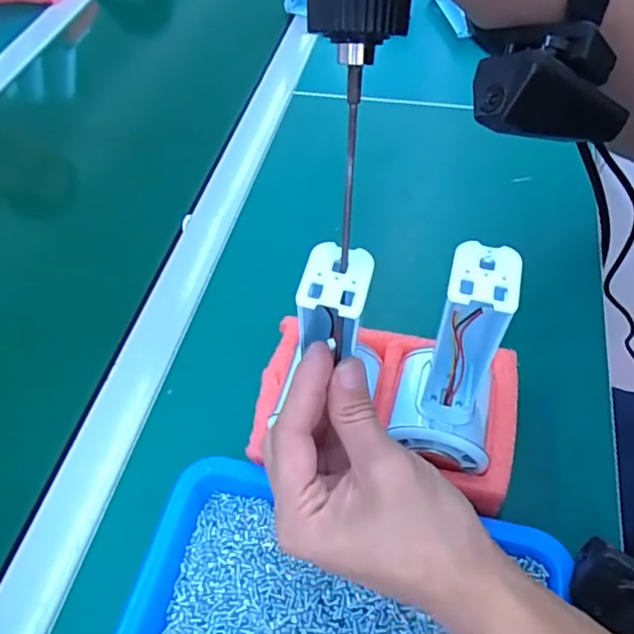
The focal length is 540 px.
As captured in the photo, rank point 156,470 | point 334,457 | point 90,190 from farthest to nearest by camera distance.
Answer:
point 90,190, point 156,470, point 334,457

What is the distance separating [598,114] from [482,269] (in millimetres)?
92

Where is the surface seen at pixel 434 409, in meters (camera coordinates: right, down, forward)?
(0.061, 0.048, 0.279)

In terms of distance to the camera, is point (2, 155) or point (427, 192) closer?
point (427, 192)

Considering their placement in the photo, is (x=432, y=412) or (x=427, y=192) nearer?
(x=432, y=412)

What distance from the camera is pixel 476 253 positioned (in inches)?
8.44

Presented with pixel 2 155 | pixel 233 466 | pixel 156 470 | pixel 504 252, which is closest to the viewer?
pixel 504 252

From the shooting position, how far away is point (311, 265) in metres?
0.21

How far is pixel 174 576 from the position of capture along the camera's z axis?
294 mm

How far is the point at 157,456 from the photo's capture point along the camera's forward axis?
0.36m

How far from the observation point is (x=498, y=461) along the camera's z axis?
0.940 feet

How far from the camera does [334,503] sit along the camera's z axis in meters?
0.21

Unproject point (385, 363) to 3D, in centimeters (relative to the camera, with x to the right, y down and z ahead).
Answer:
(4.1, 2.8, 32.6)

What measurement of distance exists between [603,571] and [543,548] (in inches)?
1.56

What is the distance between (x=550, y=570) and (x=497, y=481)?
49 millimetres

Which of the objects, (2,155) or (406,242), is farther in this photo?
(2,155)

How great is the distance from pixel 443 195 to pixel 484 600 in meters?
0.36

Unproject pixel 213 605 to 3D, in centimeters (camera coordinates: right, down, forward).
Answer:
(-5.5, 15.4, 28.8)

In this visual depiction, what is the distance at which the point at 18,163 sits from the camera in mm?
1167

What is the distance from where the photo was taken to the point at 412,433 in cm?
27.7

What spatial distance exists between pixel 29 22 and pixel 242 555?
850 millimetres

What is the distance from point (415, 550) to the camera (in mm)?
199

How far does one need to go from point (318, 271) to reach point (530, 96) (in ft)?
0.35
